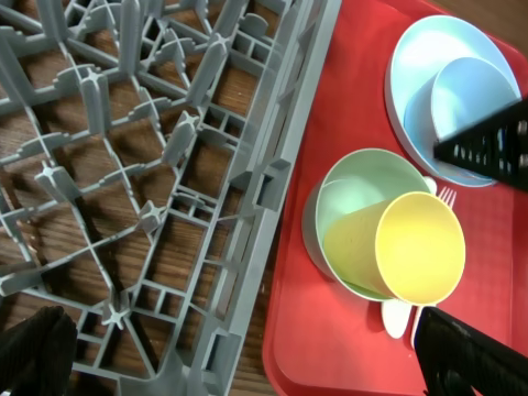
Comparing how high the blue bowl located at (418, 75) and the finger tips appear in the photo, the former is higher.
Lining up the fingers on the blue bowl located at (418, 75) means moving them 18.1 cm right and 2.5 cm up.
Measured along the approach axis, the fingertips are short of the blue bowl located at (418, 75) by 32.1 cm.
